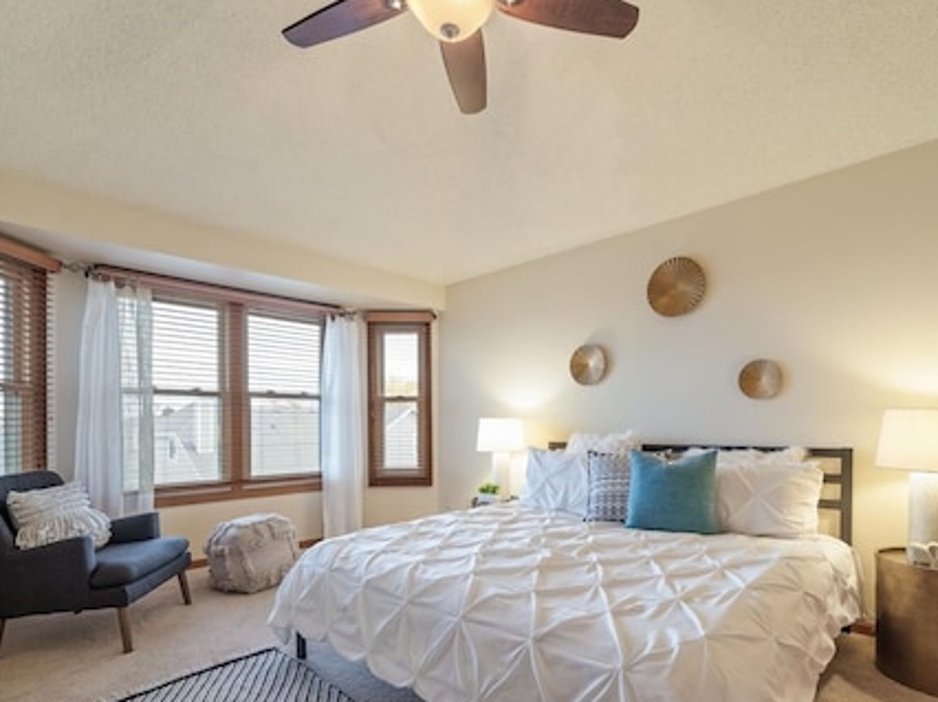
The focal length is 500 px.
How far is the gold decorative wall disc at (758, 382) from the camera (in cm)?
308.9
